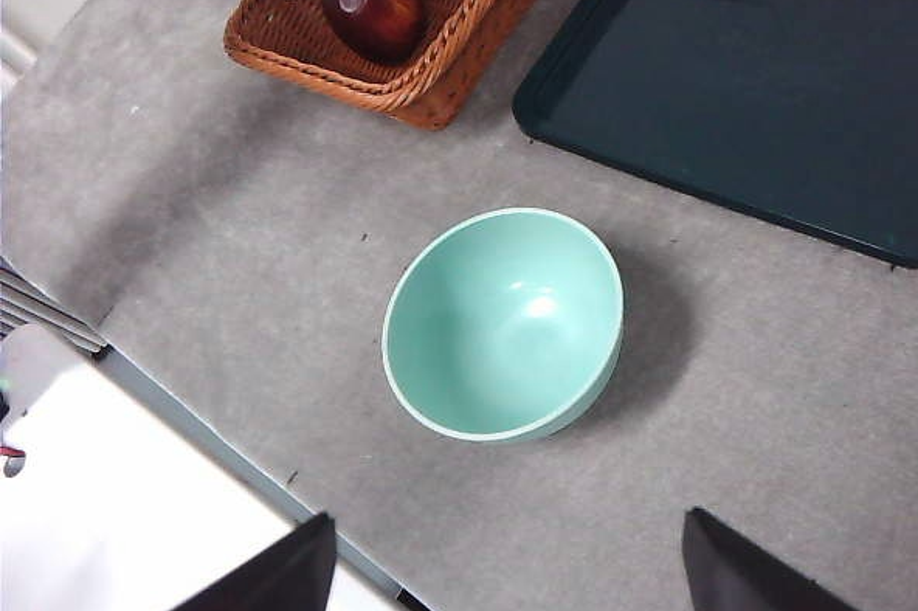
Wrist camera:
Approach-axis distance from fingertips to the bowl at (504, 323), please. 265 millimeters.
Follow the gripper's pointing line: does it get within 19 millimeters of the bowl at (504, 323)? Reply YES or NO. NO.
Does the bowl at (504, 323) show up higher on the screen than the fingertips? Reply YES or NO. YES.
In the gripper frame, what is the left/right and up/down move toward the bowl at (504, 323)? 2 millimeters left; 46 millimeters down.
